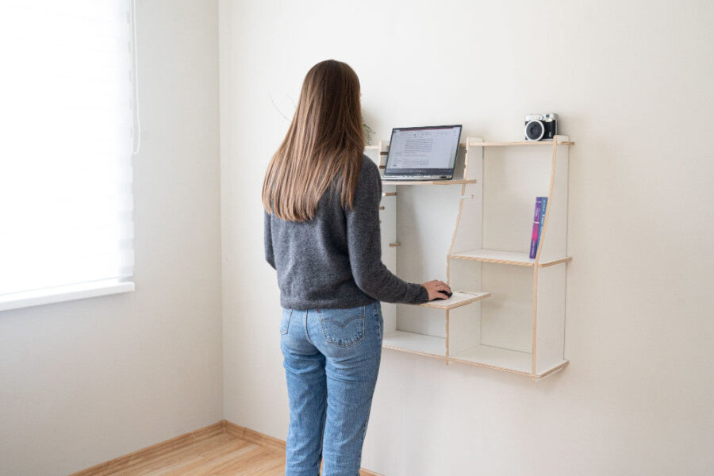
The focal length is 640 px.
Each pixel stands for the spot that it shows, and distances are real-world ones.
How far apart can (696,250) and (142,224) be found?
6.97 ft

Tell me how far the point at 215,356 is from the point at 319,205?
1.70 metres

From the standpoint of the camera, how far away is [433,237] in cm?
244

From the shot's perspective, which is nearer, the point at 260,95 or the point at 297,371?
the point at 297,371

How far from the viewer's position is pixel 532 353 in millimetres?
1980

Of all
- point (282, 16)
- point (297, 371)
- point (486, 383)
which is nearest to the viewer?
point (297, 371)

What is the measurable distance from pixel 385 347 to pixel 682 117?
1.21 m

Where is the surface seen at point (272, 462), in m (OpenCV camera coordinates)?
(-0.37, 1.00, 2.85)

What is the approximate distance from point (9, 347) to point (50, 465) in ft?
1.67

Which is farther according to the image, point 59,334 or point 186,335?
point 186,335

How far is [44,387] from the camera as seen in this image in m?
2.48

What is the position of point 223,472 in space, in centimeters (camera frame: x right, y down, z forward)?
(-57, 100, 274)

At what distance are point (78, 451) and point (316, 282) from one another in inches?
59.5

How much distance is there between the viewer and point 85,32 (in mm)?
2533

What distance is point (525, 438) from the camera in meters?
2.22

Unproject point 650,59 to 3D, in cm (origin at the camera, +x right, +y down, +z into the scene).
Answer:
(86, -53, 189)

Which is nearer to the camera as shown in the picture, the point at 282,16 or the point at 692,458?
the point at 692,458

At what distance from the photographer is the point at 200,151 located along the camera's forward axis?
3008 mm

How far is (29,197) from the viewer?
2395 mm

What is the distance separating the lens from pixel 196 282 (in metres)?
3.03

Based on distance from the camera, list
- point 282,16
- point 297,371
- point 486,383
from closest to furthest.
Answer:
point 297,371 → point 486,383 → point 282,16

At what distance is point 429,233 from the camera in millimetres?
2445

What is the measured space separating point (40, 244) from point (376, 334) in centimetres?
141
